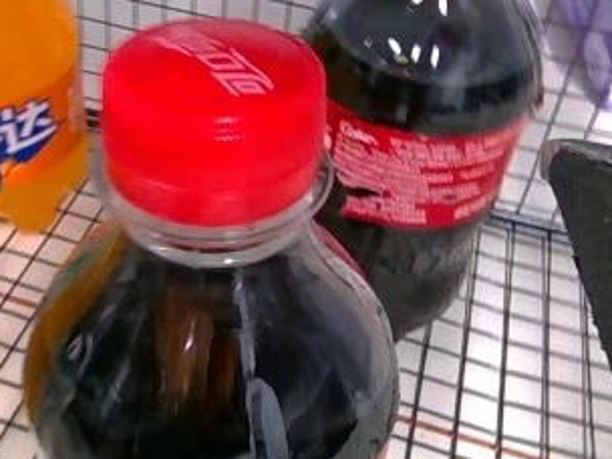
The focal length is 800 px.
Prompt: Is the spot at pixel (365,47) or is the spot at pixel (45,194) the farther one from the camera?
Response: the spot at pixel (45,194)

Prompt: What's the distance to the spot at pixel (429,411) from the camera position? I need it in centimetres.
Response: around 28.6cm

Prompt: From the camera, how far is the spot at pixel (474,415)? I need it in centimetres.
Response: around 28.9cm

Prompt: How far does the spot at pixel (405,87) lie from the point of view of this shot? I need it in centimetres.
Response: around 21.2cm

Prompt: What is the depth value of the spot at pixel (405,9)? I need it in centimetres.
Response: around 21.0cm

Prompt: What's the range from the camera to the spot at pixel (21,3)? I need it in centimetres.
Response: around 24.5cm

